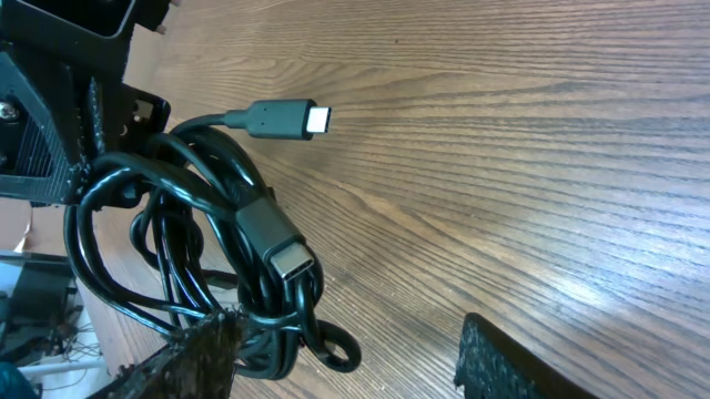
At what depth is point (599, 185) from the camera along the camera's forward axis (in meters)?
0.21

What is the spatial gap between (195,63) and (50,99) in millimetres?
584

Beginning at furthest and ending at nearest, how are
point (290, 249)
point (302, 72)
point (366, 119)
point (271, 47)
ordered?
1. point (271, 47)
2. point (302, 72)
3. point (366, 119)
4. point (290, 249)

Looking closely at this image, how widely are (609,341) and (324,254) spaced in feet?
0.73

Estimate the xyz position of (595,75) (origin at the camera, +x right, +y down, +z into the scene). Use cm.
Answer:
(15.6, -7.8, 22.9)

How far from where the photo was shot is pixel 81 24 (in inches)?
6.64

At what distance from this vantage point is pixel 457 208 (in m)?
0.27

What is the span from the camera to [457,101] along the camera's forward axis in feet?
0.95

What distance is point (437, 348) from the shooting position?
0.25m

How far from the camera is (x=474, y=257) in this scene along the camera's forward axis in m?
0.25

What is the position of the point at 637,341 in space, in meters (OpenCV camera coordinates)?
(0.149, 0.075, 0.186)

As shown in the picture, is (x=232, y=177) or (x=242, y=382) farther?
(x=242, y=382)

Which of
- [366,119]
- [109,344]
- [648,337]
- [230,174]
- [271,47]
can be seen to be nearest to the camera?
[230,174]

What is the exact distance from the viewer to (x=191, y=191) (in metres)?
0.11

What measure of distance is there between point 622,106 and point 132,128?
29.2 centimetres

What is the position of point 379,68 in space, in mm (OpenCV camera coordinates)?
(28, -128, 354)

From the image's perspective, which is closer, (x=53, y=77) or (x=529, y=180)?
(x=53, y=77)

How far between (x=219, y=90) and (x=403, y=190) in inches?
15.88

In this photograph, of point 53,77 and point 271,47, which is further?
point 271,47

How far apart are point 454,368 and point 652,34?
0.794 feet

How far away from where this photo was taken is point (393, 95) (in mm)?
333

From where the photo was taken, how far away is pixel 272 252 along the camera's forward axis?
0.10m

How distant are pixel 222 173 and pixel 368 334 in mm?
215
